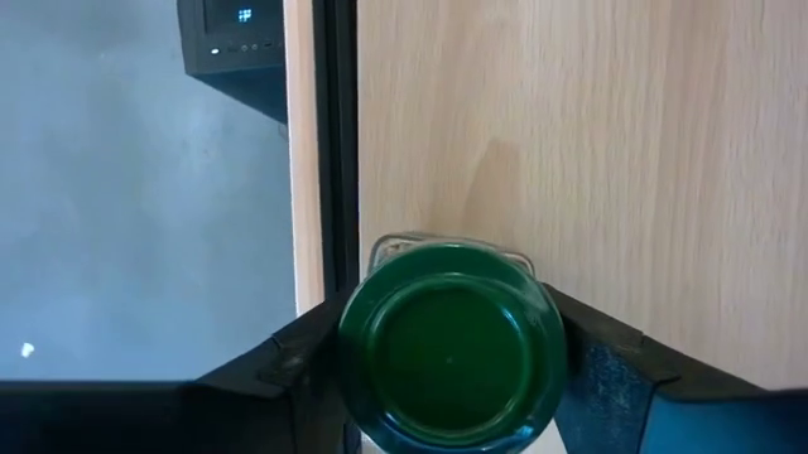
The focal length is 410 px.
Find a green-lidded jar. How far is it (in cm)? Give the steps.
Pixel: (452, 347)
Edges: (340, 344), (565, 342)
Apparent size = sqrt((565 - 340)^2 + (344 - 342)^2) = 225 px
True size: about 4.0 cm
Depth = focal length * true size / apparent size = 410 * 4.0 / 225 = 7.3 cm
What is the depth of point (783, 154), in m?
0.162
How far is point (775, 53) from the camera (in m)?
0.160
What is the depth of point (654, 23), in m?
0.165
